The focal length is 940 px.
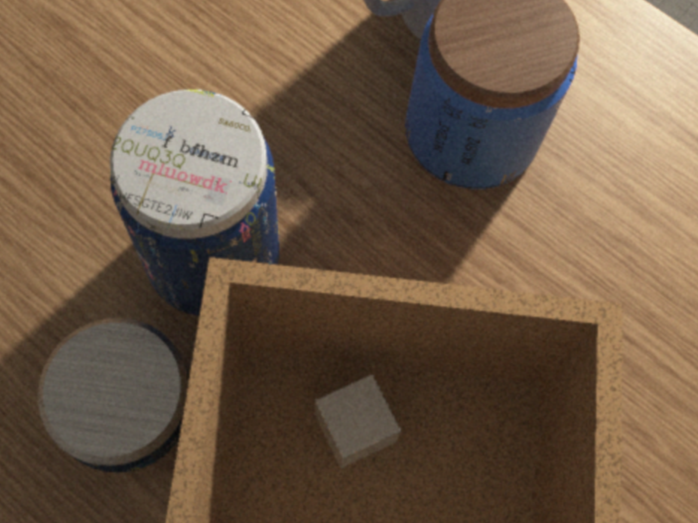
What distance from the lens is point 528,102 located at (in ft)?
1.70

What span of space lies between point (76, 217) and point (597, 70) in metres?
0.36

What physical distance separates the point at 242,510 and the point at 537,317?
20.2 centimetres

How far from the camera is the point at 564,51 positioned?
51.9cm

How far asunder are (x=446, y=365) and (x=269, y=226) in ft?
0.44

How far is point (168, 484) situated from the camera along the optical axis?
0.54 meters

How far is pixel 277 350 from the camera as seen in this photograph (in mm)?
560

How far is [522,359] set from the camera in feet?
1.72

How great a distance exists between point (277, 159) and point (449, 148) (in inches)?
4.56

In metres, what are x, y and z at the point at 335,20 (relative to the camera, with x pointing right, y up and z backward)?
(-0.010, 0.166, -0.655)

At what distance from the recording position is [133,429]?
511 millimetres

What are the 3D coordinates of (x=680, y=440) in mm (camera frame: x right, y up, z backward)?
(192, -104, -559)

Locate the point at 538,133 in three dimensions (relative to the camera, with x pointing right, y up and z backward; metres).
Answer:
(0.110, 0.074, -0.559)

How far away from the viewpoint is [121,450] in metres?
0.51

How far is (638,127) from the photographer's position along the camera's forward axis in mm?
633

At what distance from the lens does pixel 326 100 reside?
0.63 meters
